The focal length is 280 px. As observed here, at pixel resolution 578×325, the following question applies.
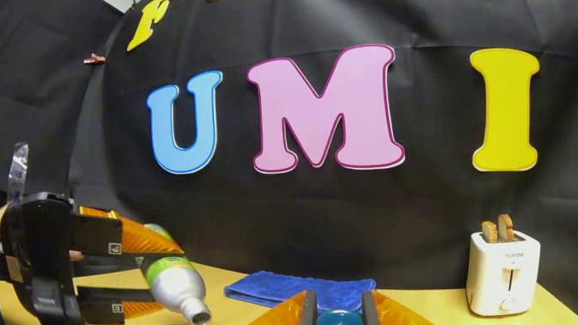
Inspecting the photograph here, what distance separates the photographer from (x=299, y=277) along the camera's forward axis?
705 millimetres

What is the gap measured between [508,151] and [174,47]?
1.139m

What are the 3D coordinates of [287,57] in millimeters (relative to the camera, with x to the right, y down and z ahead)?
(-13, -321, 694)

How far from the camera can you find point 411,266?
57.0cm

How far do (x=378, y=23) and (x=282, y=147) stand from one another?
1.439 feet

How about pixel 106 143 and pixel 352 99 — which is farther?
pixel 106 143

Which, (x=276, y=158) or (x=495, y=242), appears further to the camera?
(x=276, y=158)

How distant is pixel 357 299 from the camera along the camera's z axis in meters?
0.526

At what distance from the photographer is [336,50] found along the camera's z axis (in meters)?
0.632

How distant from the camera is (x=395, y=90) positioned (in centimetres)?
56.2

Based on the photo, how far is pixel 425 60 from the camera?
526mm

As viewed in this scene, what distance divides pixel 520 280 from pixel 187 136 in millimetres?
960

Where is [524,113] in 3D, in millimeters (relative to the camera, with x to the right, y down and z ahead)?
(493, -131, 414)

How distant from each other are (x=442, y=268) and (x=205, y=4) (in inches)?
49.32

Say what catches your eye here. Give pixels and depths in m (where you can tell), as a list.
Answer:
- white toaster [503, 272]: 0.315 m
- folded blue cloth [299, 288]

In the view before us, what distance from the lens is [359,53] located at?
600 millimetres

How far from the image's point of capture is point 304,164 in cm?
67.6

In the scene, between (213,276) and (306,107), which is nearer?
(306,107)
